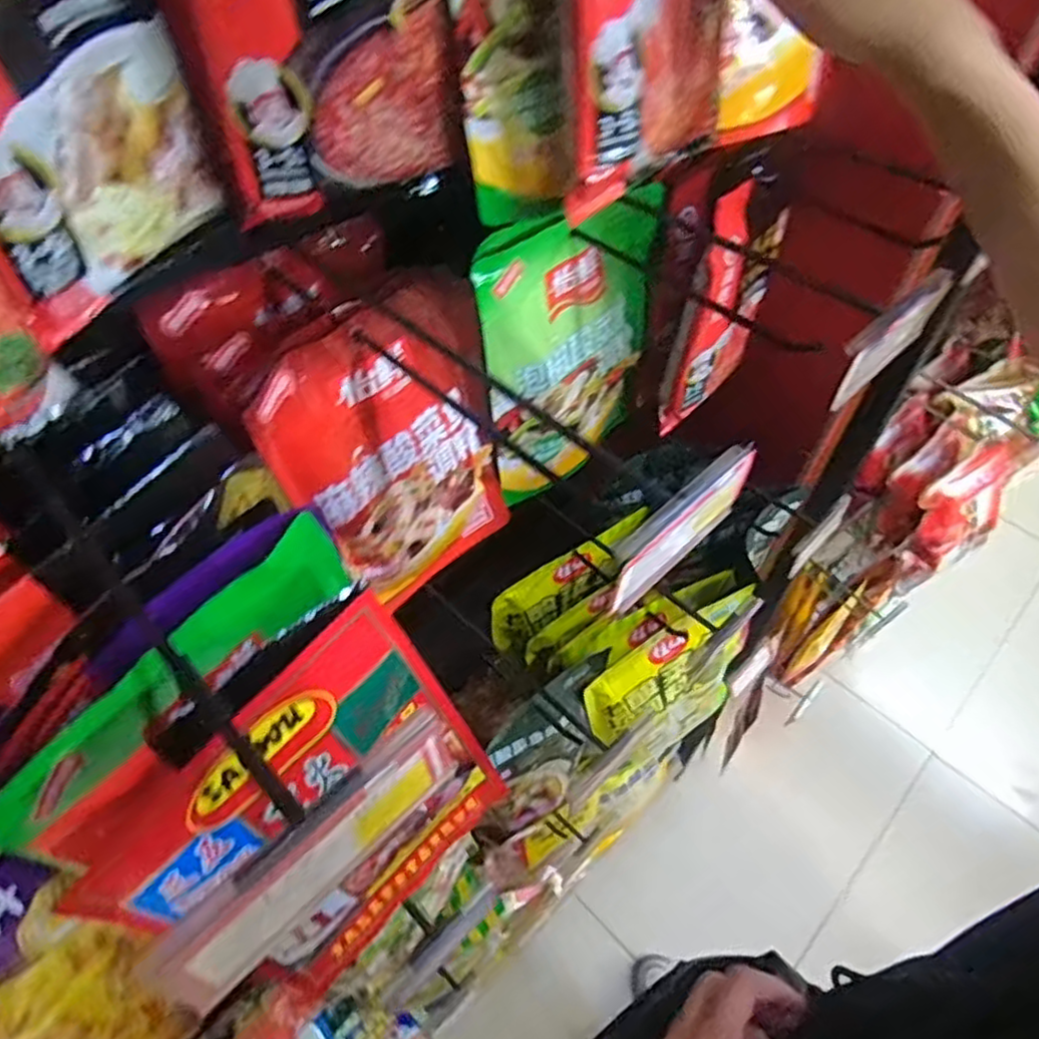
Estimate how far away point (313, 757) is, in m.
0.324
